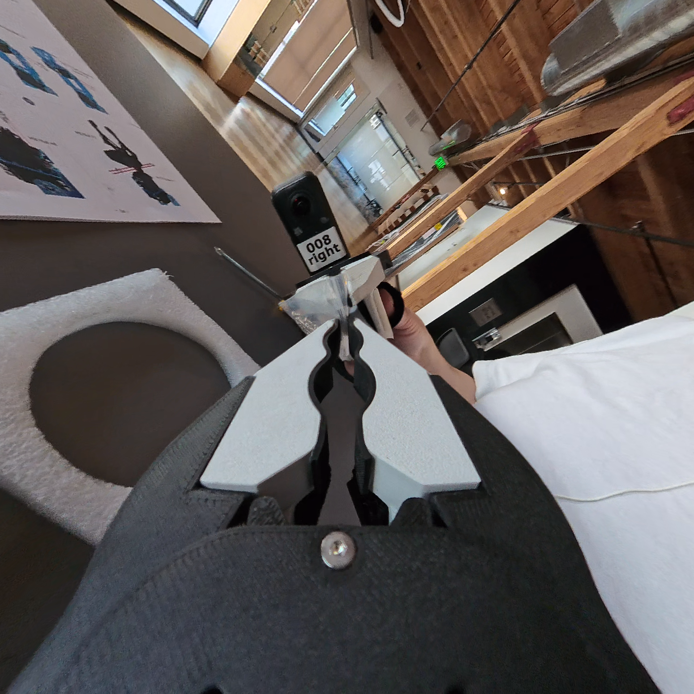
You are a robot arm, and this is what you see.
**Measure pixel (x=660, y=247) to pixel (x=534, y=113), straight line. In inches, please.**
99.7

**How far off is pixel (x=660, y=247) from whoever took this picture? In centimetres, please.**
331.9

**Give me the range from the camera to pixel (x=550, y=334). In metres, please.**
4.972

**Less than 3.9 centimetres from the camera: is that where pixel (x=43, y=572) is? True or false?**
False.

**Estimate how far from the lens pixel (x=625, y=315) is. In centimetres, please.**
460.7

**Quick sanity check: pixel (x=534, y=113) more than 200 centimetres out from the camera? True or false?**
True.

